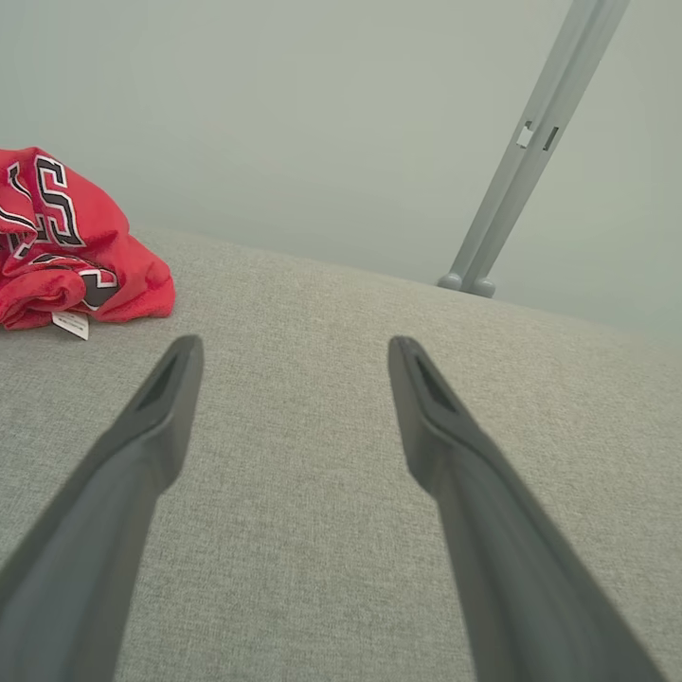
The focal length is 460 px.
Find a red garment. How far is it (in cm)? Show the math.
Position in the image: (5, 233)
Edge pixels: (0, 150), (11, 327)
Span in the image = sqrt((11 - 0)^2 + (327 - 150)^2) = 177 px
Physical span: about 11.0 cm
Distance from the camera = focal length * physical span / span in the image = 460 * 11.0 / 177 = 28.6 cm
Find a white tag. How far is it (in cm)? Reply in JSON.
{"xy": [73, 320], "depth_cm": 29.3}
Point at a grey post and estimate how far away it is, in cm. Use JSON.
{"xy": [544, 124], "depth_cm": 61.6}
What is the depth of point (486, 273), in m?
0.753
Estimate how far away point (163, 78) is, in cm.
60.6
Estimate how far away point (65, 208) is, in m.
0.298
